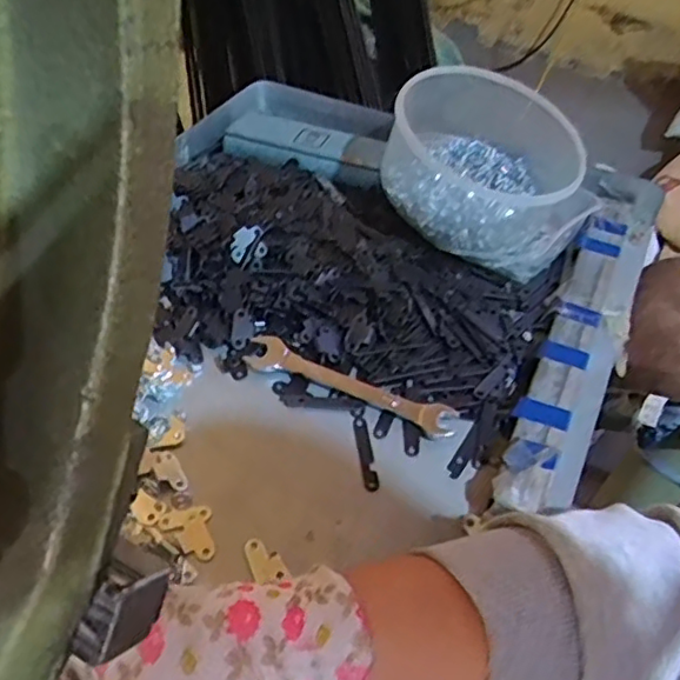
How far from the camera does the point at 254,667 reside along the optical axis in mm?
250

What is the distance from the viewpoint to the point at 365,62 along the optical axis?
1.529m

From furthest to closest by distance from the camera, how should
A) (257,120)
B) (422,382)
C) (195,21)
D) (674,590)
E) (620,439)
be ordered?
(195,21) → (620,439) → (257,120) → (422,382) → (674,590)

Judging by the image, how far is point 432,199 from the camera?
1.795ft

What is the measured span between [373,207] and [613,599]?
0.384 meters

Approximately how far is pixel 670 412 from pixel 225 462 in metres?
0.677

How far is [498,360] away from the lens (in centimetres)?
47.9

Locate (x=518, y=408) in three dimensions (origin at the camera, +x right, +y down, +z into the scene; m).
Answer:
(0.109, 0.042, 0.431)

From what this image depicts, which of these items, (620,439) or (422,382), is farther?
(620,439)

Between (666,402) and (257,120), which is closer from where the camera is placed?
(257,120)

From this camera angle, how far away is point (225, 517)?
0.395m

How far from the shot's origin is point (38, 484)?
0.142m

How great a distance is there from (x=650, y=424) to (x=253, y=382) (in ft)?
2.101

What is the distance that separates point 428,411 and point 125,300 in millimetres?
328

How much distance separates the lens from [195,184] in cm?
59.3

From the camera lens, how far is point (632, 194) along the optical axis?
58.6 centimetres

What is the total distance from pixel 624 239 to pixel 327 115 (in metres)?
0.307

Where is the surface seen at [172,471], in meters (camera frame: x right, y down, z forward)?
(-0.098, 0.077, 0.411)

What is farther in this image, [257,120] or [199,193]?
[257,120]

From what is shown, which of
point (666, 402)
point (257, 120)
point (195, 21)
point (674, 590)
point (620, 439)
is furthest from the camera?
point (195, 21)

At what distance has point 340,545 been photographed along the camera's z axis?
0.390 metres

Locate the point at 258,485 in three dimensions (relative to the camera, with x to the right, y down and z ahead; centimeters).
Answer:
(-4.8, 8.5, 40.9)

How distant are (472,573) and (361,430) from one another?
158mm
